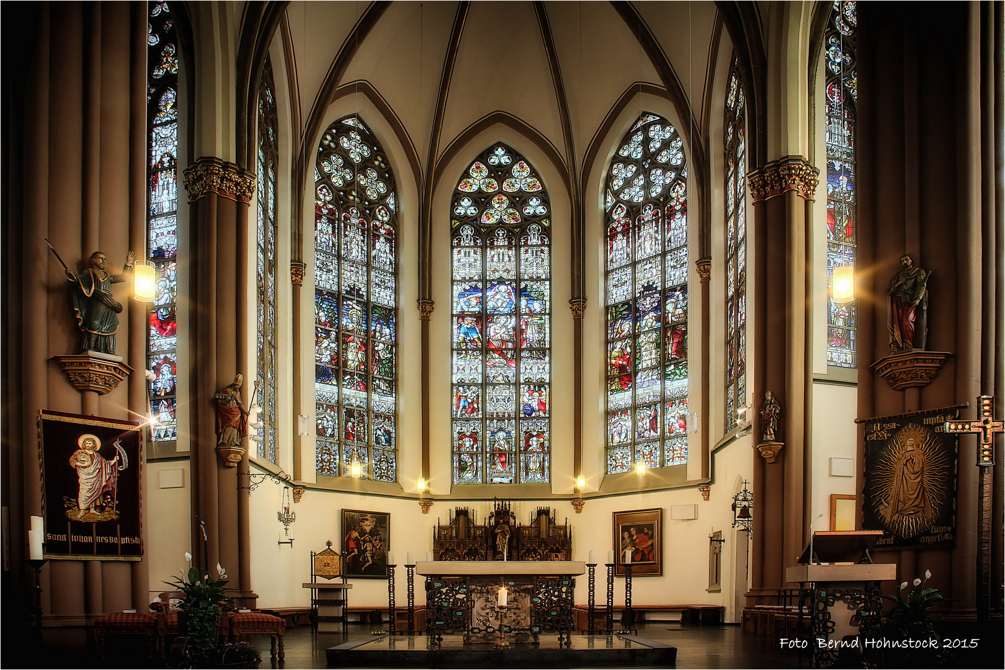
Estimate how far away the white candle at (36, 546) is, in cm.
914.8
